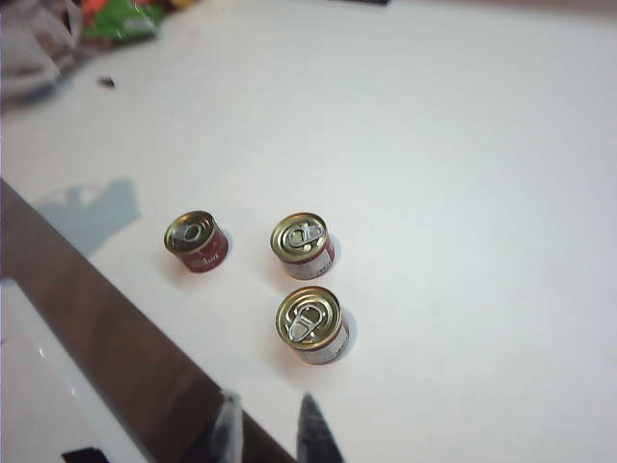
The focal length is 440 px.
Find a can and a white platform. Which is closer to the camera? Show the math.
Can: pixel (196, 240), depth ≈ 43.1 cm
White platform: pixel (444, 129), depth ≈ 48.6 cm
Comparison: 43.1 < 48.6
Closer: can
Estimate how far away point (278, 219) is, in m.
0.470
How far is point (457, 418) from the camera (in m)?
0.312
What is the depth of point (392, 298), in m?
0.379
